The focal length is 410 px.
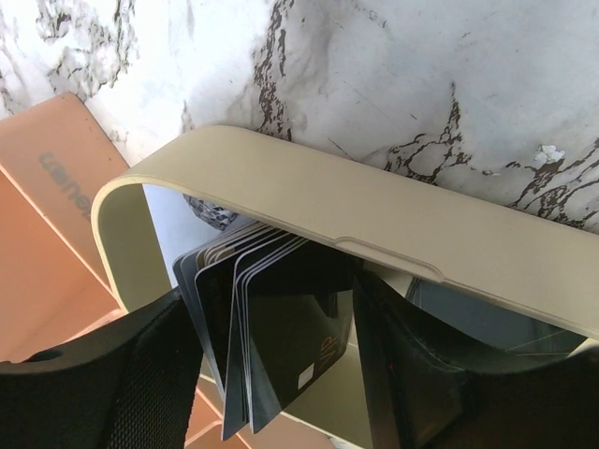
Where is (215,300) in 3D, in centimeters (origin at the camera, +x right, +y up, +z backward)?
(-2.2, -2.0, -10.8)

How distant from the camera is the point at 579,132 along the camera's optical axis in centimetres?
10.0

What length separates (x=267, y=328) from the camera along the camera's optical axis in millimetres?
115

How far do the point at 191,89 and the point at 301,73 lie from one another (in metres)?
0.04

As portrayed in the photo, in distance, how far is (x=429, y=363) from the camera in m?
0.07

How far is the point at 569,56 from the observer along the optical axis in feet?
0.30

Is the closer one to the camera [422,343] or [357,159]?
[422,343]

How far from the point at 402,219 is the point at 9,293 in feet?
0.60

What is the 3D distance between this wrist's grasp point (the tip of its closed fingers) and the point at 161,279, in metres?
0.06

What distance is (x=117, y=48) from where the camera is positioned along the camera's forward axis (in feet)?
0.47

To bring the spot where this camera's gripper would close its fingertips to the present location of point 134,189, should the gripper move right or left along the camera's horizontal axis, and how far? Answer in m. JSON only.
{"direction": "left", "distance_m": 0.047}

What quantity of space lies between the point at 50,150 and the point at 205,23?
78 mm

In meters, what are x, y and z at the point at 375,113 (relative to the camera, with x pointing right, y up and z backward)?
(0.022, 0.032, -0.119)

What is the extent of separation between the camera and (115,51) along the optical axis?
0.14 meters

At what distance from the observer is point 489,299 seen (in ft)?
0.28

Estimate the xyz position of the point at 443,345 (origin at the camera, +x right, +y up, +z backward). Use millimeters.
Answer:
(28, -24, -79)

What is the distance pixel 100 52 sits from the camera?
0.15 metres

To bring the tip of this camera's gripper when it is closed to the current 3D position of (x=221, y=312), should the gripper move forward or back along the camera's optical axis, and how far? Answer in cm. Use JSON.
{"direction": "back", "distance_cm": 3.8}

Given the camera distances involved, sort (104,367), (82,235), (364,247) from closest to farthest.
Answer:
(104,367) → (364,247) → (82,235)

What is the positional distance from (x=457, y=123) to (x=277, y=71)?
5.5 cm

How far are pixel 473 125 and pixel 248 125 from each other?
71mm

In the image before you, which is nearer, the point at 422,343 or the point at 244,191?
the point at 422,343

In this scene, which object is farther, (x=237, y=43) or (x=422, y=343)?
(x=237, y=43)

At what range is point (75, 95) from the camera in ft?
0.54

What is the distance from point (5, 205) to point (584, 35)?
22.8 cm

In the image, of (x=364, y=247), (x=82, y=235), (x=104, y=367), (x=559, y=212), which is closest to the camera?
(x=104, y=367)

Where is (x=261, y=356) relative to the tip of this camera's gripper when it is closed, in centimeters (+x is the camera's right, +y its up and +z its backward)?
(-0.5, -1.8, 3.1)
